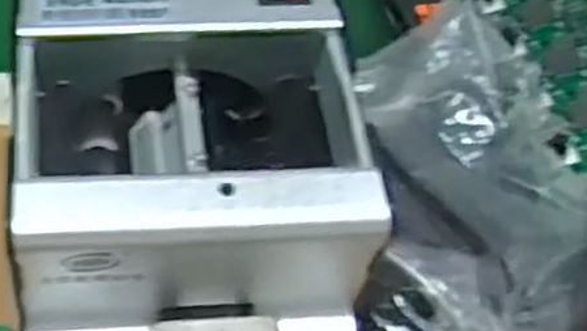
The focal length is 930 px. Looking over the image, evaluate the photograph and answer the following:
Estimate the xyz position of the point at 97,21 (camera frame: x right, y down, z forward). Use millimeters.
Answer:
(-72, -53, 331)

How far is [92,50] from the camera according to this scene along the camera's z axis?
13.90 inches

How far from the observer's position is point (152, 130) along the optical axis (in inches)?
13.83

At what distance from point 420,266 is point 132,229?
16.9 centimetres

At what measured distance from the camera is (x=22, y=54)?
322mm

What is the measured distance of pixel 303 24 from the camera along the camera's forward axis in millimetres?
350

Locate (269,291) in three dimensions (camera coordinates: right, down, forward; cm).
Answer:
(-1.0, 4.7, 35.6)

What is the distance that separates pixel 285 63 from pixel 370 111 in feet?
0.303

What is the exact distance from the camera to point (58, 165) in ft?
1.271

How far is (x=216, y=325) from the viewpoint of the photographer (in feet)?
1.045

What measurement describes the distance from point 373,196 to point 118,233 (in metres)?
0.083

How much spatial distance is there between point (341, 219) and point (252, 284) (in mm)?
69

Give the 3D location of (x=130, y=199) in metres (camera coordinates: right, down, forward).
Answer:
(-0.052, 0.011, 0.294)

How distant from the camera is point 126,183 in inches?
11.71

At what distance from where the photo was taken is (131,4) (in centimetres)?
33.7

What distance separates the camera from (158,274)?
1.121 feet
